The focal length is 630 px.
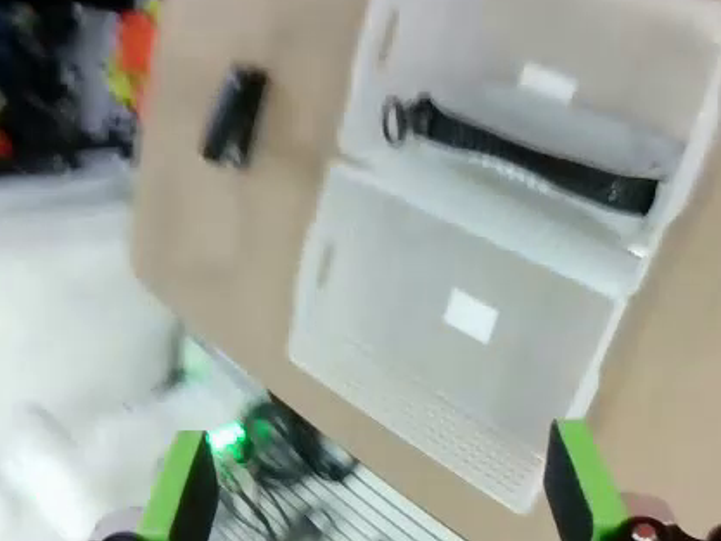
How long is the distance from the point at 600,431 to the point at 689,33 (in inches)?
13.50

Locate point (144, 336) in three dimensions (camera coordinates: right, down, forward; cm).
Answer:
(-79.6, 24.2, 221.1)

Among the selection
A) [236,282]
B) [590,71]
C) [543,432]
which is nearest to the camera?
[590,71]

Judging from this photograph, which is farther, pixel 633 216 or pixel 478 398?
pixel 478 398

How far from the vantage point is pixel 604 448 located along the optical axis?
51.6 centimetres

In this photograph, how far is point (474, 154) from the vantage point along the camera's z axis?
462 millimetres

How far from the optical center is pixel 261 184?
723 millimetres

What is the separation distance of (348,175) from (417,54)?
0.421 ft

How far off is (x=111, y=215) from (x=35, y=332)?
488 millimetres

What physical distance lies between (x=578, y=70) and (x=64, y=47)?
3017 mm

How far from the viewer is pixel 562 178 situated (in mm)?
414

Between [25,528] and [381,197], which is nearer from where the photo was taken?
[381,197]

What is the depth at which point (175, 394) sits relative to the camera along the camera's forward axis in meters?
0.995

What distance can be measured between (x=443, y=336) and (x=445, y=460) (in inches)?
4.84

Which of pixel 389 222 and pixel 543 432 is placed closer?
pixel 543 432

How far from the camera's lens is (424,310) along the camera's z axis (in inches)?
24.12

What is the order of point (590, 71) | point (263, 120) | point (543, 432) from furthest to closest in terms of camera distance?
point (263, 120)
point (543, 432)
point (590, 71)

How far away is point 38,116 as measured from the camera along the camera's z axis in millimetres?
2475

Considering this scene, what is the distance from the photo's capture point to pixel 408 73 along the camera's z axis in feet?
1.813

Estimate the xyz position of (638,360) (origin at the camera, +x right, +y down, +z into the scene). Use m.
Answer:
(0.232, 0.076, 0.486)

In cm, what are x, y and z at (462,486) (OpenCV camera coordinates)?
(10.4, 22.4, 61.7)

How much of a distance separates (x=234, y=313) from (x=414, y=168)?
0.370 meters

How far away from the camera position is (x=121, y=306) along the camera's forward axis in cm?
209.0
